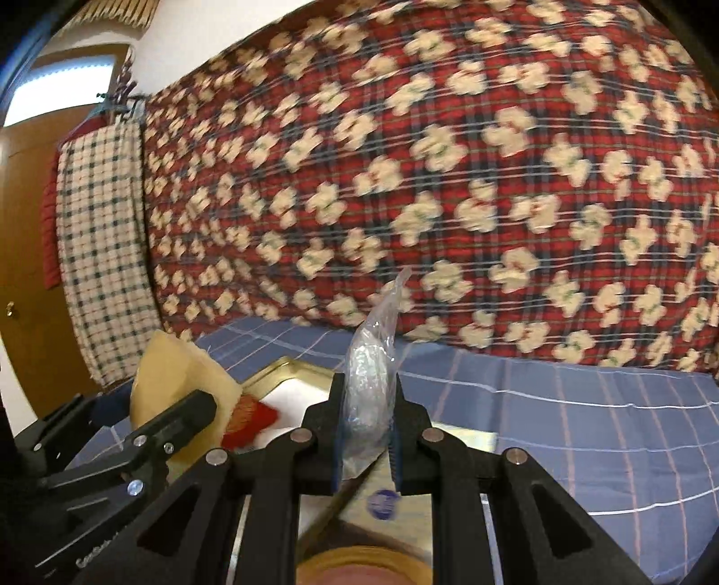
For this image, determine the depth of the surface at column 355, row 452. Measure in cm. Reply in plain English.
The z-distance from the camera to the surface at column 355, row 452 is 9.0 centimetres.
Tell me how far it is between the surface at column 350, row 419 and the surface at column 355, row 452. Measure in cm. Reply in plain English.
Measured point to point, the surface at column 350, row 419 and the surface at column 355, row 452 are 1.4 centimetres apart.
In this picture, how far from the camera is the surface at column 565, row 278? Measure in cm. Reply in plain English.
In this image, the depth of the surface at column 565, row 278 is roughly 34.3 centimetres.
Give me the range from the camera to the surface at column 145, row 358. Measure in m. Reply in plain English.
Measured from the camera, the surface at column 145, row 358 is 0.125 metres away.
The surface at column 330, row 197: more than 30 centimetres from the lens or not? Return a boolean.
True
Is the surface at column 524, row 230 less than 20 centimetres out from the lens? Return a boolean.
False
